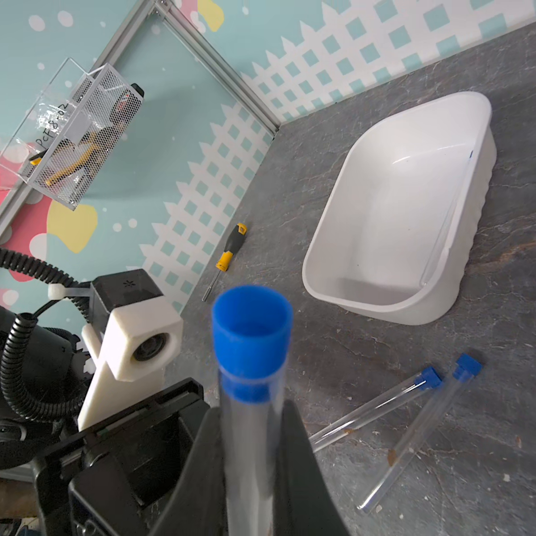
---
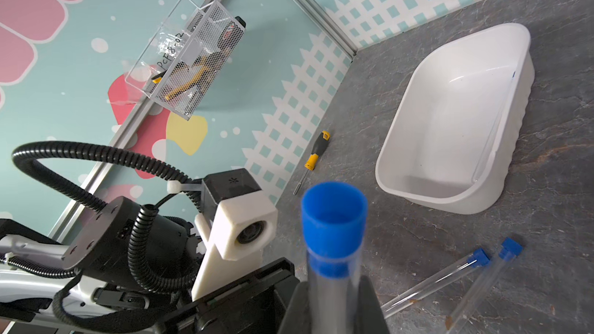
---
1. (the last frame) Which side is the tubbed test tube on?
Right
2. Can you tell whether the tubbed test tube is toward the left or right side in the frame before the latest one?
Right
